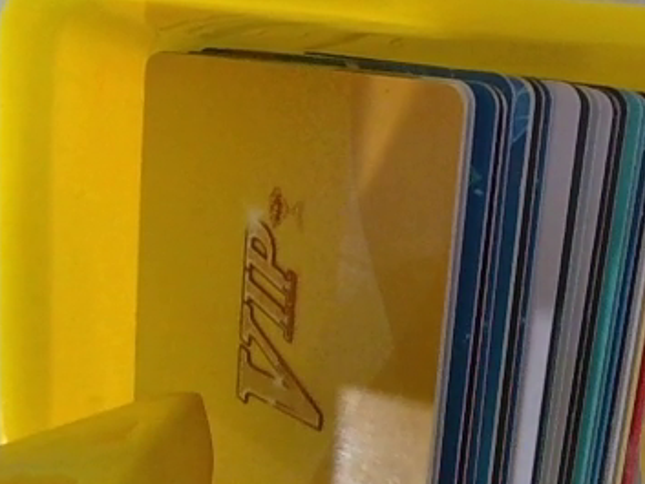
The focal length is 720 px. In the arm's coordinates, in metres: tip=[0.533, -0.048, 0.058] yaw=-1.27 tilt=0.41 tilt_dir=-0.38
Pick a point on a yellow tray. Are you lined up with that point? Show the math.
Yellow tray: pixel (90, 15)
Where the gripper would land: (425, 430)
Gap right in the picture: about -0.037 m
Gap up in the picture: about 0.053 m
Picture right, in the arm's axes = (cos(yaw), sin(yaw)) = (cos(-1.27), sin(-1.27)) = (0.296, -0.955)
Picture up, in the arm's axes = (-sin(yaw), cos(yaw)) = (0.955, 0.296)
Move = gap right * picture right + gap up * picture up = -0.037 * (0.296, -0.955) + 0.053 * (0.955, 0.296) = (0.040, 0.051) m
New position = tip + move = (0.533, -0.048) + (0.040, 0.051) = (0.573, 0.003) m
Distance to move = sqrt(0.040^2 + 0.051^2) = 0.065 m
Lined up (within 0.02 m)? 0.065 >= 0.02, so no
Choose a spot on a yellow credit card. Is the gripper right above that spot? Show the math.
Yellow credit card: pixel (302, 185)
Where the gripper would land: (425, 430)
Gap right in the picture: about -0.013 m
Gap up in the picture: about 0.031 m
Picture right, in the arm's axes = (cos(yaw), sin(yaw)) = (cos(-1.27), sin(-1.27)) = (0.296, -0.955)
Picture up, in the arm's axes = (-sin(yaw), cos(yaw)) = (0.955, 0.296)
Move = gap right * picture right + gap up * picture up = -0.013 * (0.296, -0.955) + 0.031 * (0.955, 0.296) = (0.026, 0.022) m
New position = tip + move = (0.533, -0.048) + (0.026, 0.022) = (0.559, -0.026) m
Distance to move = sqrt(0.026^2 + 0.022^2) = 0.034 m
Lined up (within 0.02 m)? 0.034 >= 0.02, so no
